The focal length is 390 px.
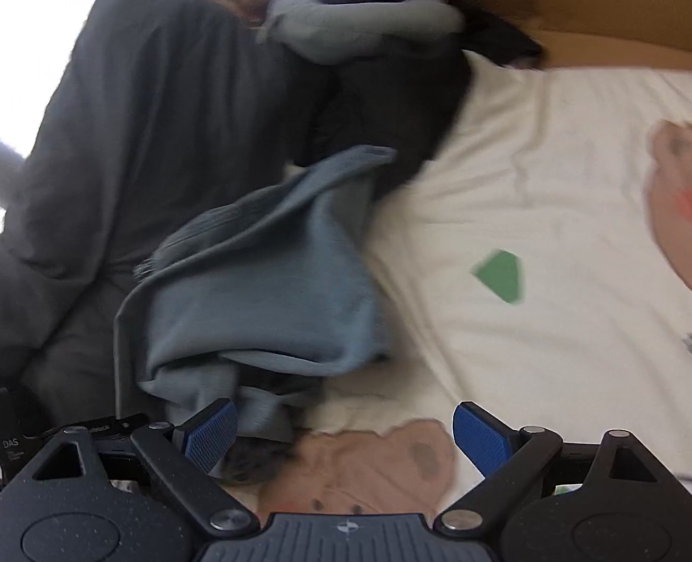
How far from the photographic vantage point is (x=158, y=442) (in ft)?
0.259

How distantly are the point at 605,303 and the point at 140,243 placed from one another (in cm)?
57.2

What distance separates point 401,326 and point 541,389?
0.149 metres

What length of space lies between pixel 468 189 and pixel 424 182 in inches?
2.28

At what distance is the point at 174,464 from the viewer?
7.0cm

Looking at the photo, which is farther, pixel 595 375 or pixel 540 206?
pixel 540 206

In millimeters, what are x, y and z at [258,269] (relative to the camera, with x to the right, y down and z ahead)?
(-88, -12, 397)

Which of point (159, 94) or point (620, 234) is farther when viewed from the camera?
point (159, 94)

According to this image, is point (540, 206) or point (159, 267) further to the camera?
point (159, 267)

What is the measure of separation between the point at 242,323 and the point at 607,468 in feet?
1.118

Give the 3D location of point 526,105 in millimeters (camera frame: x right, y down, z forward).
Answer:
(208, -209, 398)

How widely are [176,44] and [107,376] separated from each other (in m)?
0.518

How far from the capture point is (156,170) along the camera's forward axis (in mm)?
509

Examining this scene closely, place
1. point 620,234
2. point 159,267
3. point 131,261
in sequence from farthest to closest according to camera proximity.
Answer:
point 131,261, point 159,267, point 620,234

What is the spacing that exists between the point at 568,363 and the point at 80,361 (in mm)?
633

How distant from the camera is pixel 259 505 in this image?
36.2cm

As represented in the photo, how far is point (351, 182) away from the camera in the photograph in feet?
1.359

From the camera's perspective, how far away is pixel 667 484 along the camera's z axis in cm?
5.2

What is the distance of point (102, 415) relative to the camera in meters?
0.532

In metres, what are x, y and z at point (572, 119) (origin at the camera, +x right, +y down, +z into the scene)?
(0.242, -0.180, 0.355)

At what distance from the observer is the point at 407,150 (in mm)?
443

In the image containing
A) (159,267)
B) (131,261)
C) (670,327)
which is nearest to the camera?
(670,327)

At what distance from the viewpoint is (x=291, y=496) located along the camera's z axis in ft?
1.142
